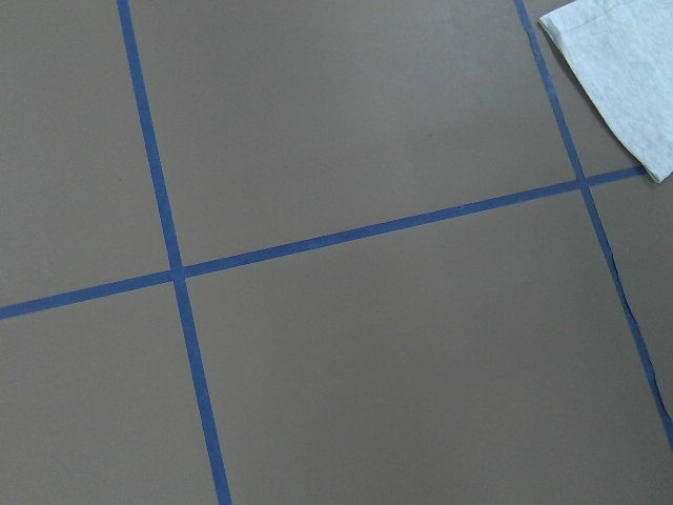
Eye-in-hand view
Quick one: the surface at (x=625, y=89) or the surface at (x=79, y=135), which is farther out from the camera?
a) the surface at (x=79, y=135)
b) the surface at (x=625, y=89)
b) the surface at (x=625, y=89)
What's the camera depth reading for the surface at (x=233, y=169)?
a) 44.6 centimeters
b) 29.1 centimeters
a) 44.6 centimeters
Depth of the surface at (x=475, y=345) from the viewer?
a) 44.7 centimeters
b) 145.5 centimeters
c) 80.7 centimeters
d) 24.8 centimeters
a) 44.7 centimeters
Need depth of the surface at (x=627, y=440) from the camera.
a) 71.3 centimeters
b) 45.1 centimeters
b) 45.1 centimeters
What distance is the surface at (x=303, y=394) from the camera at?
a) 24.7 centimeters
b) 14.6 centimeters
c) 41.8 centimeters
c) 41.8 centimeters
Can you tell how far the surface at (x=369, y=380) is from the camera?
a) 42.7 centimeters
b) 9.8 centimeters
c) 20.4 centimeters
a) 42.7 centimeters
